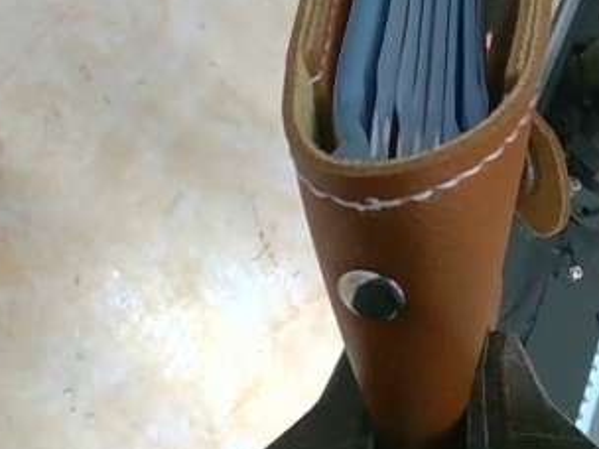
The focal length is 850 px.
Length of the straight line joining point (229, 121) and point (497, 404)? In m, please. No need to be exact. 0.31m.
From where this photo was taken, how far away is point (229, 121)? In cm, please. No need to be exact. 40cm.
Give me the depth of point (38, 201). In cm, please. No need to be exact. 35cm.
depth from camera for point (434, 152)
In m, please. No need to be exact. 0.07m.
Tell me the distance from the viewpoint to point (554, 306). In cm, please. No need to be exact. 48cm.
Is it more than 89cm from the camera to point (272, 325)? No.
